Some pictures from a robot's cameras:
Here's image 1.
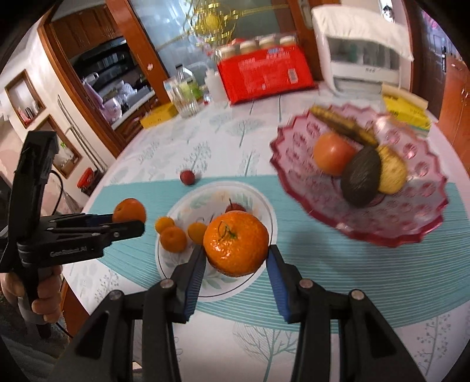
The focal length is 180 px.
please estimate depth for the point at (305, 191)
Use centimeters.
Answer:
Approx. 19.8 cm
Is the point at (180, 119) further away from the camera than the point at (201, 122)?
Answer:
Yes
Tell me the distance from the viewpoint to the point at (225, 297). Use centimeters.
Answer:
Approx. 20.1 cm
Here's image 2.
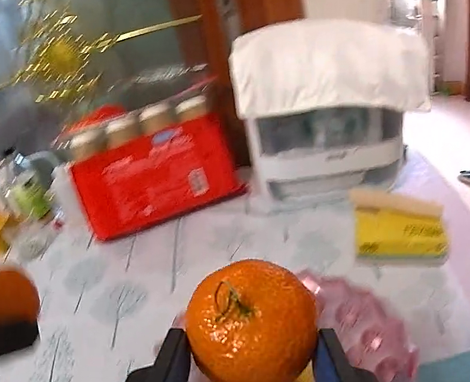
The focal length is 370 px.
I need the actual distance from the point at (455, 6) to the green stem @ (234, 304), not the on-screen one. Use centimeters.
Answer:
Approx. 339.5 cm
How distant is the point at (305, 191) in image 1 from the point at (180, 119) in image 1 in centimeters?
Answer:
Approx. 58.0 cm
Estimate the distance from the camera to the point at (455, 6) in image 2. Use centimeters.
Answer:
Approx. 241.4 cm
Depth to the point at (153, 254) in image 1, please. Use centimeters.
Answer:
Approx. 27.3 cm
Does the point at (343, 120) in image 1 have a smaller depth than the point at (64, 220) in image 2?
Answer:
Yes
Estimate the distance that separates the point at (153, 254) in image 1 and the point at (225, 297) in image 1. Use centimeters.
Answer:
Approx. 14.8 cm
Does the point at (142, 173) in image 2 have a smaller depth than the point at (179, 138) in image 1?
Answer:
No
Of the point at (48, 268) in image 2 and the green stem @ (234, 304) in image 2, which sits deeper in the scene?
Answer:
The point at (48, 268) in image 2
